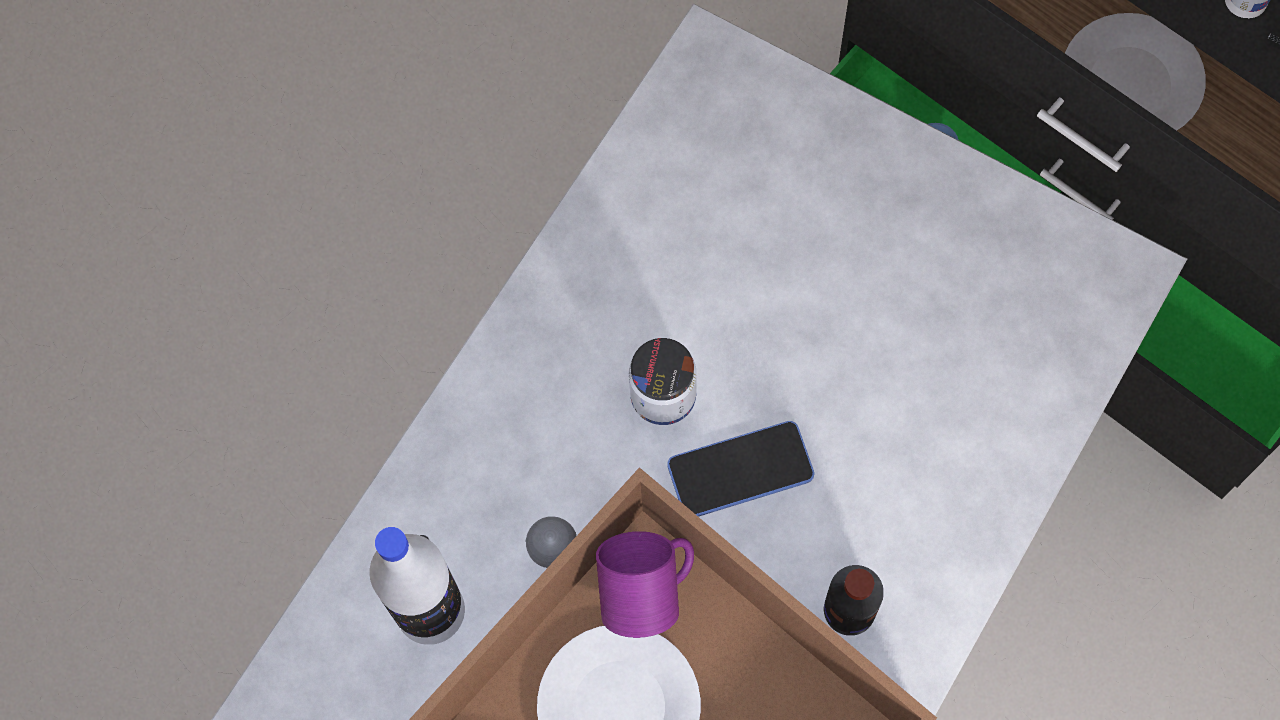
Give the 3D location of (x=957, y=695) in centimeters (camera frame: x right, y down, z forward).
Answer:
(46.8, 49.4, 283.7)

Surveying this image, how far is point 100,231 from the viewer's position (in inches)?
122.89

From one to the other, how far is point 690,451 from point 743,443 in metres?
0.060

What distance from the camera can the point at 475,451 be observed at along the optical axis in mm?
2170

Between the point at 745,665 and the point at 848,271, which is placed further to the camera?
the point at 848,271

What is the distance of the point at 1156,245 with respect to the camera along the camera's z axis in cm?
223.6

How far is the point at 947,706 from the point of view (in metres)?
2.832

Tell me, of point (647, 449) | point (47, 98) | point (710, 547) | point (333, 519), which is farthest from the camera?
point (47, 98)

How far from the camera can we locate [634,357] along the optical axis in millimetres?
2101

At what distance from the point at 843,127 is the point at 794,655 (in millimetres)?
638

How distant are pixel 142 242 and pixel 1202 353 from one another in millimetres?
1663

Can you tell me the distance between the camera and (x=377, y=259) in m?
3.094

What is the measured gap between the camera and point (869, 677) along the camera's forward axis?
6.445 ft

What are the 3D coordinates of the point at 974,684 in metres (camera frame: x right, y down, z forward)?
(0.493, 0.479, 2.842)

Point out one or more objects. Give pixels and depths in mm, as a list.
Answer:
- jar [662,381]: 2090 mm
- phone [741,468]: 2148 mm

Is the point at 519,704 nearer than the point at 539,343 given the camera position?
Yes

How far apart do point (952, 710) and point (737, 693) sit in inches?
33.64

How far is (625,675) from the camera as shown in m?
2.074
